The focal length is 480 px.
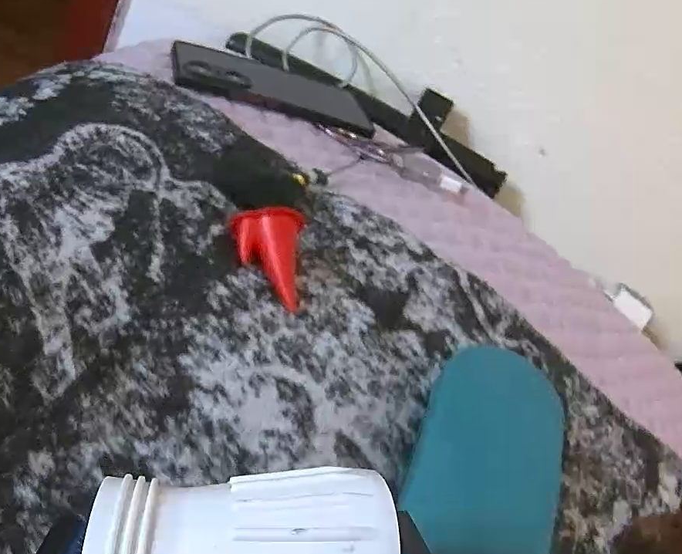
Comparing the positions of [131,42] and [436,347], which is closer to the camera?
[436,347]

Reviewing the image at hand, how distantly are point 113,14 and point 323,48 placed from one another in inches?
11.52

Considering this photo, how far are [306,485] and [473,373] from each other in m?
0.124

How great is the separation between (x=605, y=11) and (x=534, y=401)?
448 mm

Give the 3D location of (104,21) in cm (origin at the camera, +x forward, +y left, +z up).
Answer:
(58.3, 29.5, 36.3)

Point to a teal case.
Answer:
(484,467)

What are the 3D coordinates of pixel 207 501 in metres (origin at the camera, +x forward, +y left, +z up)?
(0.102, 0.029, -0.049)

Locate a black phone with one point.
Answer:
(268, 84)

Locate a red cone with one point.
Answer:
[273, 243]

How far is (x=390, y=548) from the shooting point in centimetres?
9.6

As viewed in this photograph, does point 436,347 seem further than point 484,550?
Yes

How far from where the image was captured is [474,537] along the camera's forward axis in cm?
15.8

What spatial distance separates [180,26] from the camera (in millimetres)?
568

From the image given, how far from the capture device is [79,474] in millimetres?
141

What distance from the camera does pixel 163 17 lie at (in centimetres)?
56.7

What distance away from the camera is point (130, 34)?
588mm

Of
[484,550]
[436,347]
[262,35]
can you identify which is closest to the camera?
[484,550]

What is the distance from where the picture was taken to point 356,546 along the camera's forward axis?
96 millimetres

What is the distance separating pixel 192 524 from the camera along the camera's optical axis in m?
0.096
